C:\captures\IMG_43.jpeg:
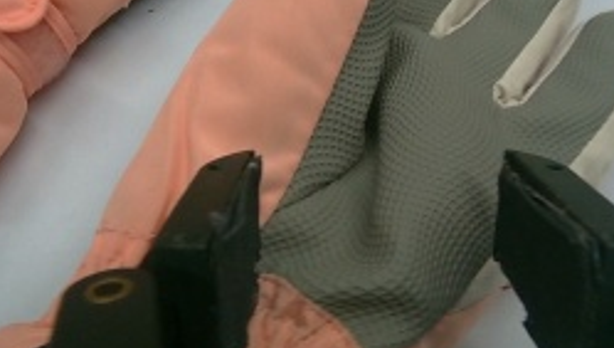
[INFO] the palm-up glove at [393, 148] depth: 5.0 in.
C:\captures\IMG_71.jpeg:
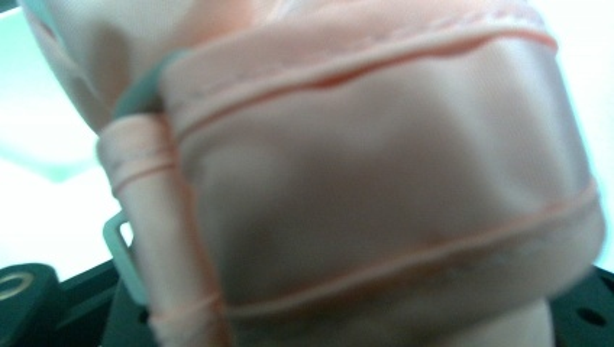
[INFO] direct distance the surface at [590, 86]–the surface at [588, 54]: 1.7 in.
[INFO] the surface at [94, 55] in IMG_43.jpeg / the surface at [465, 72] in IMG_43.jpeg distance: 4.7 in.
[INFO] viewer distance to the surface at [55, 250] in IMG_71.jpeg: 10.4 in.
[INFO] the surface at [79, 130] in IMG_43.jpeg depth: 6.6 in.
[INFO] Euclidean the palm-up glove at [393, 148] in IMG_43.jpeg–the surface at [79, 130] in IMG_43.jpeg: 3.9 in.
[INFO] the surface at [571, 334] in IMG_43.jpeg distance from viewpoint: 2.9 in.
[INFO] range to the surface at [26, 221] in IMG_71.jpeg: 10.8 in.
